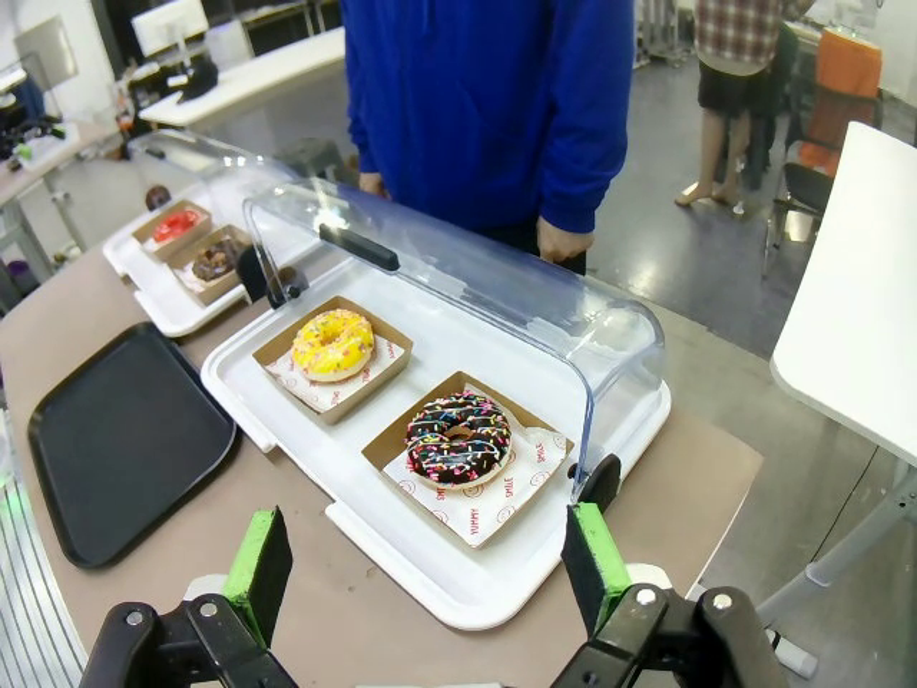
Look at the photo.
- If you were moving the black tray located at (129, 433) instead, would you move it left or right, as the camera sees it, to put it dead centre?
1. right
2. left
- 1
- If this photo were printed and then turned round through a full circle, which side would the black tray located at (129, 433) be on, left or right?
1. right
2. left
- 2
